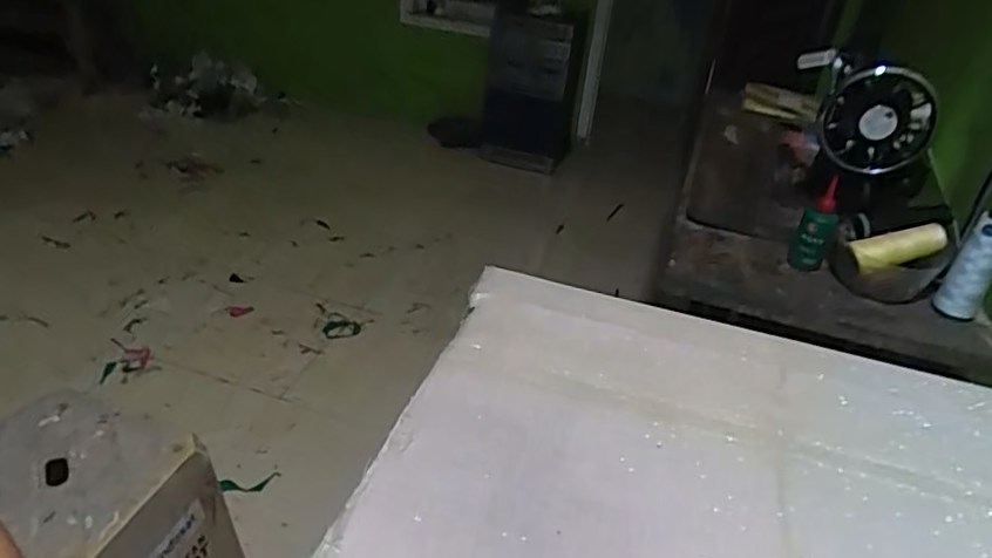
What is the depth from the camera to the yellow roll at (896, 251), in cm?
85.6
